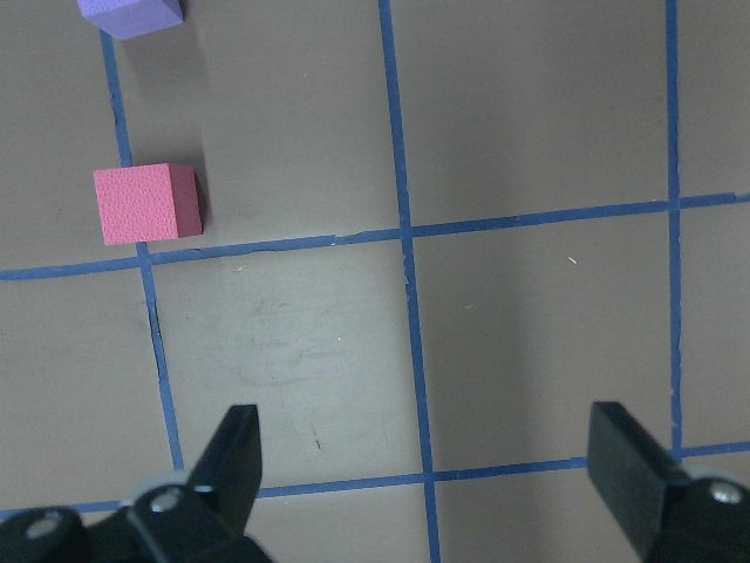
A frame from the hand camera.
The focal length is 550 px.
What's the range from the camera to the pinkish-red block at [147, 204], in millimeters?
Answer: approx. 431 millimeters
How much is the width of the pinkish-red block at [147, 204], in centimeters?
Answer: approx. 7.9 centimeters
